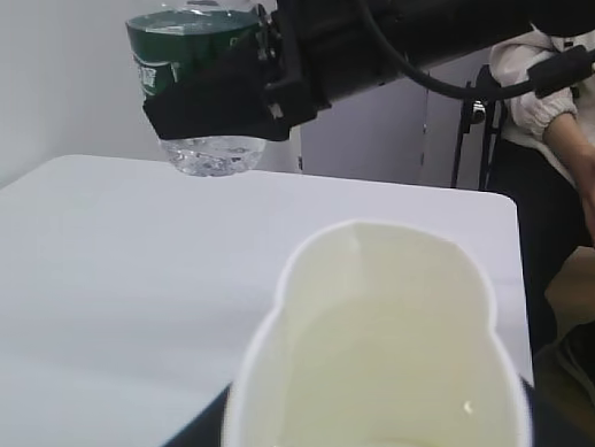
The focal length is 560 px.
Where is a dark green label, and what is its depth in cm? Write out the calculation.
Position in the image: (175, 44)
Edge pixels: (134, 59), (257, 26)
Span in the image = sqrt((257 - 134)^2 + (59 - 26)^2) = 127 px
Actual span: about 6.8 cm
Depth = focal length * actual span / span in the image = 560 * 6.8 / 127 = 30.0 cm
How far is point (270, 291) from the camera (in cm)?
49.8
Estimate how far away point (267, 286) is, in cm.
50.5
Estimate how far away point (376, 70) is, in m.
0.28
